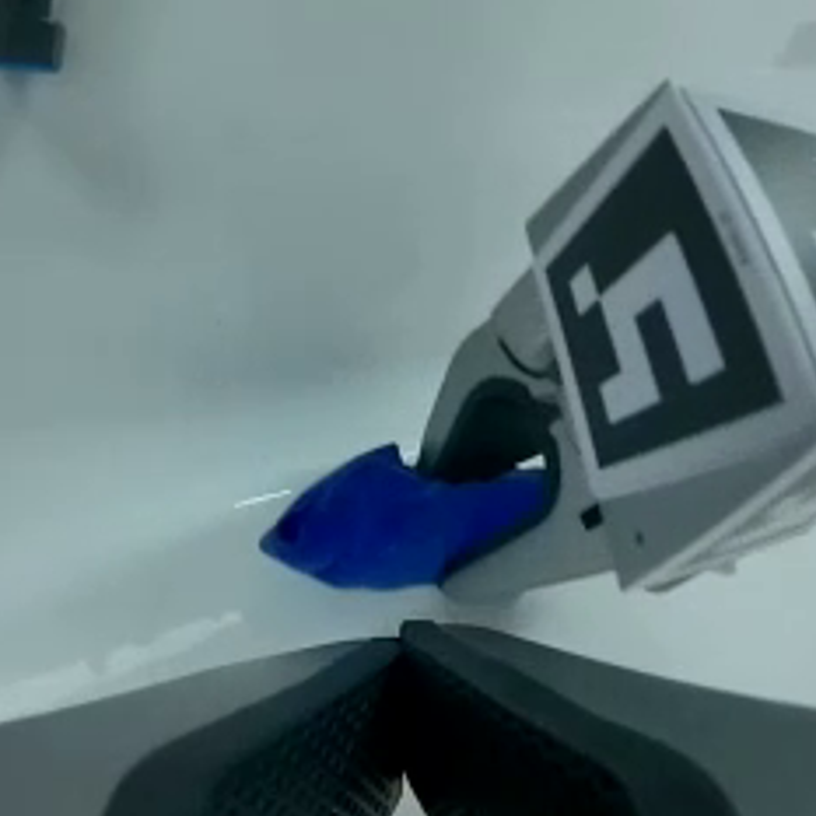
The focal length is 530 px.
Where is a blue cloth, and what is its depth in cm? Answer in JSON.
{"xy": [376, 527], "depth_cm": 19.0}
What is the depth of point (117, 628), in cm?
17.1
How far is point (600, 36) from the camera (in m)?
0.234
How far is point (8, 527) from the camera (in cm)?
15.8
